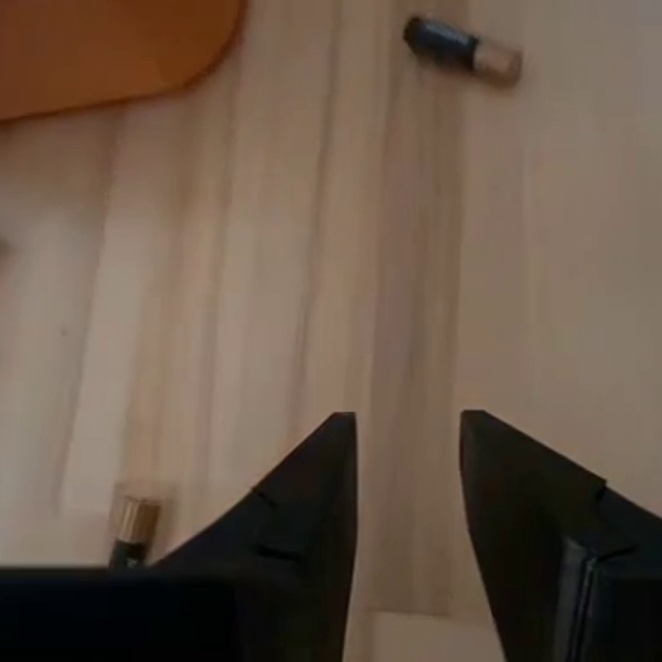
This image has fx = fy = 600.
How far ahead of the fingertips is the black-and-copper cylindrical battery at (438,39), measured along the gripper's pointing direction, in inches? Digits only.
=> 5.0
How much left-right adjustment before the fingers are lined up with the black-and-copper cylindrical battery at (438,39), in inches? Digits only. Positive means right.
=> +0.8
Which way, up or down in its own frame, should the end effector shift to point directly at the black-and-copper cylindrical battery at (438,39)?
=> up
